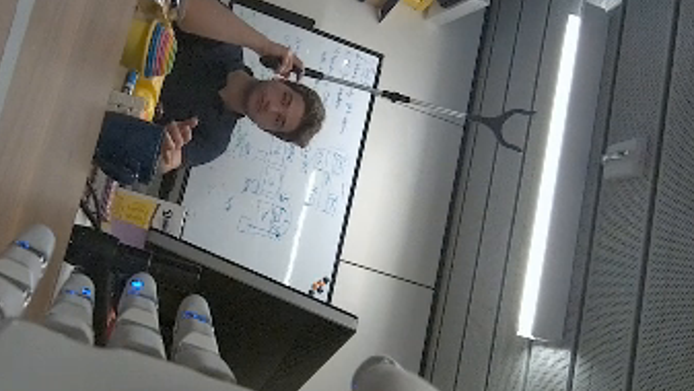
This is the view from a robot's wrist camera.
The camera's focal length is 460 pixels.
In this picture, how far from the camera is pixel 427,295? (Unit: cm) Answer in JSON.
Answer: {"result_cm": 316.3}
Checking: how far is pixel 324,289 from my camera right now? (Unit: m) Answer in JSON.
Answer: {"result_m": 2.579}
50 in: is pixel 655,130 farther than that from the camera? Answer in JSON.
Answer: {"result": true}
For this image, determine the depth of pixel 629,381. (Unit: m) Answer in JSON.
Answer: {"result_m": 1.890}
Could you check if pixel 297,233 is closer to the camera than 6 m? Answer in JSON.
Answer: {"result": true}
